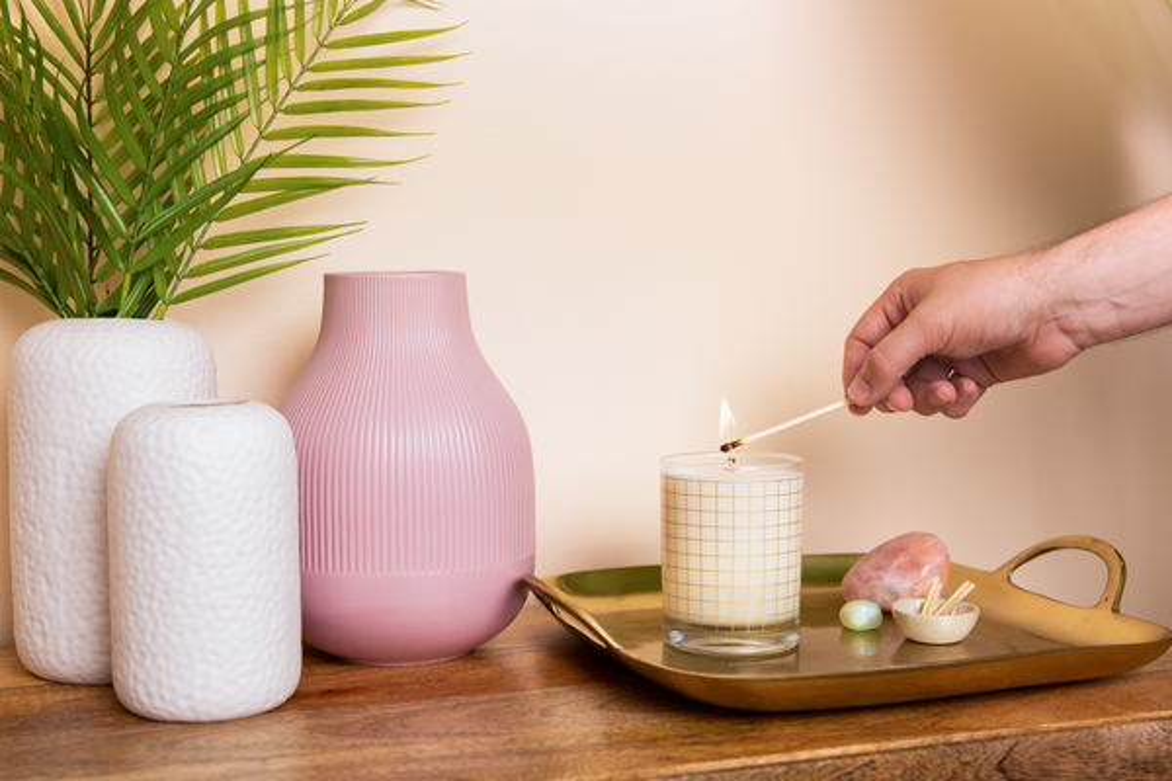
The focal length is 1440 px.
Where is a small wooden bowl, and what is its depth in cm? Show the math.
Location: (934, 621)
Endpoints: (895, 619), (975, 625)
Apparent size = sqrt((975 - 895)^2 + (625 - 619)^2) = 80 px
Real size ≈ 4.4 cm
Distance = focal length * real size / apparent size = 1440 * 4.4 / 80 = 79.2 cm
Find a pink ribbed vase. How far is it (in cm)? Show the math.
Location: (407, 475)
Endpoints: (395, 272), (418, 662)
Apparent size = sqrt((418 - 395)^2 + (662 - 272)^2) = 391 px
Real size ≈ 20.7 cm
Distance = focal length * real size / apparent size = 1440 * 20.7 / 391 = 76.2 cm
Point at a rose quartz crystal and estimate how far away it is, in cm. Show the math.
Location: (897, 571)
Endpoints: (842, 592), (946, 551)
Apparent size = sqrt((946 - 842)^2 + (592 - 551)^2) = 112 px
Real size ≈ 6.6 cm
Distance = focal length * real size / apparent size = 1440 * 6.6 / 112 = 84.9 cm
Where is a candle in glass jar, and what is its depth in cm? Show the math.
Location: (731, 543)
Endpoints: (727, 641), (735, 455)
Apparent size = sqrt((735 - 727)^2 + (641 - 455)^2) = 186 px
Real size ≈ 9.7 cm
Distance = focal length * real size / apparent size = 1440 * 9.7 / 186 = 75.1 cm
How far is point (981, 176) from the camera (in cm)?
105.6
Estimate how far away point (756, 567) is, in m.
0.754
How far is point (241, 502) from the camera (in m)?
0.692
